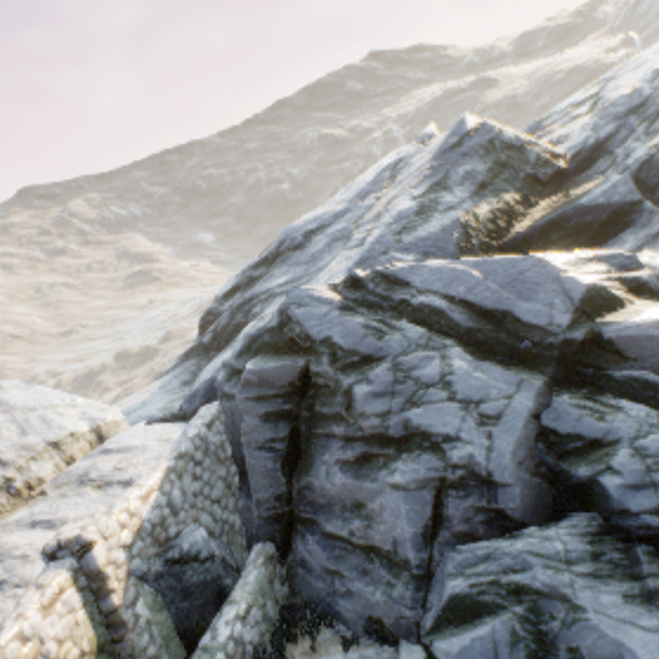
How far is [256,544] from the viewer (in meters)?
12.9

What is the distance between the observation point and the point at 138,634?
917 centimetres

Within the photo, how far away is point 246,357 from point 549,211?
310 inches

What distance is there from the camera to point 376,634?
1063 cm

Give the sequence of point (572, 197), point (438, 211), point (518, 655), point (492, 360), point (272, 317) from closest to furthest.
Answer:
point (518, 655) → point (492, 360) → point (272, 317) → point (438, 211) → point (572, 197)

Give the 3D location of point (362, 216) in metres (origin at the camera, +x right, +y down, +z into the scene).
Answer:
(0.74, -2.81, 18.97)

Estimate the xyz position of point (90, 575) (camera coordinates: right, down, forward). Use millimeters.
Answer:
(-2890, 2957, 8844)

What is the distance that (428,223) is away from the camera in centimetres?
1622

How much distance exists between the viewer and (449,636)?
9163mm

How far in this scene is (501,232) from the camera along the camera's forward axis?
56.8ft

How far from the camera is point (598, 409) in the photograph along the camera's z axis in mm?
10434

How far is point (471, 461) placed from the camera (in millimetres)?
9832

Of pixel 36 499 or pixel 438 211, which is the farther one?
pixel 438 211

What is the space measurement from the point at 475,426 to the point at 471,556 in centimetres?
165

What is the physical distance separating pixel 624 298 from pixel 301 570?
6682mm

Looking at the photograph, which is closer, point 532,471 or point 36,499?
point 532,471

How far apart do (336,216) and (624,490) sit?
480 inches

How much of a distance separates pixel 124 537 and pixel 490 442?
4998 mm

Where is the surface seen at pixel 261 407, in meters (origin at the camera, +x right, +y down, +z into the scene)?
(-1.18, 1.30, 12.49)

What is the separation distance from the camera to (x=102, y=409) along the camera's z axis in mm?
18169

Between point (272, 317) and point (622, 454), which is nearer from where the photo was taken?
point (622, 454)

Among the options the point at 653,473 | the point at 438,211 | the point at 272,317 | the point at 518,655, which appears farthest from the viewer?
the point at 438,211

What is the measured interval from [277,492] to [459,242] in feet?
22.1
